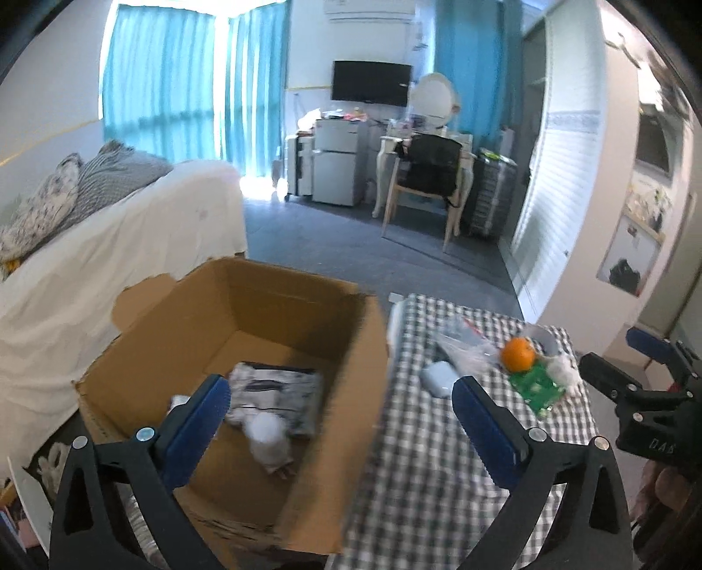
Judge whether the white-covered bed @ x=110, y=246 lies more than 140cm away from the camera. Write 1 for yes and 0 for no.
0
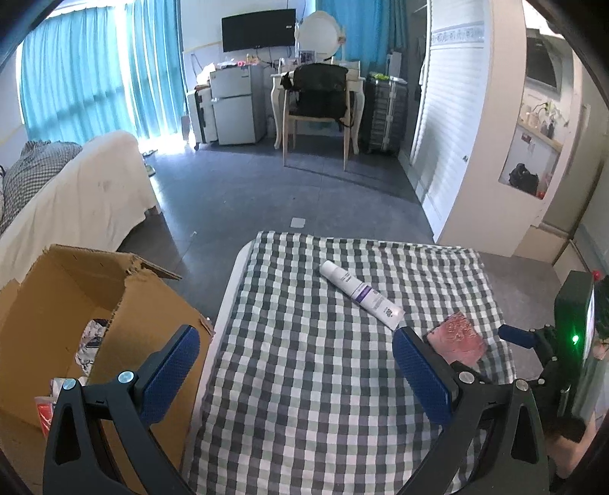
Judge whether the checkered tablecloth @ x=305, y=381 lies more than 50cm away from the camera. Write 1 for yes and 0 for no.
0
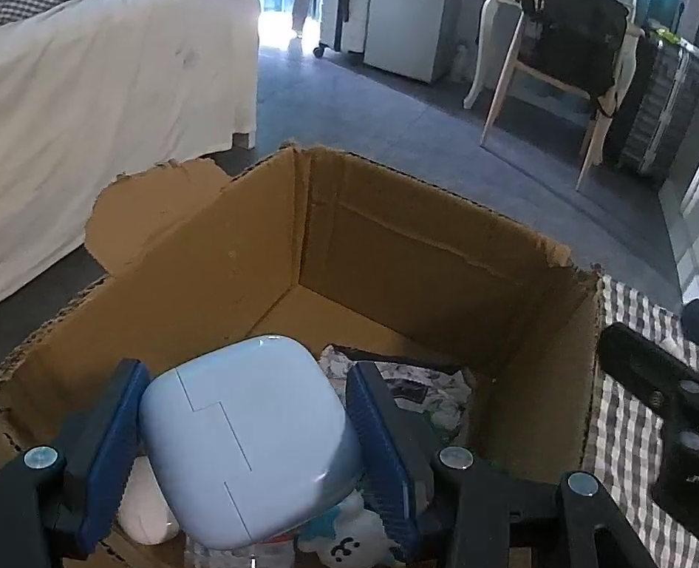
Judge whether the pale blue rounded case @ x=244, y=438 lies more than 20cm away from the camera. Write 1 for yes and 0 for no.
0
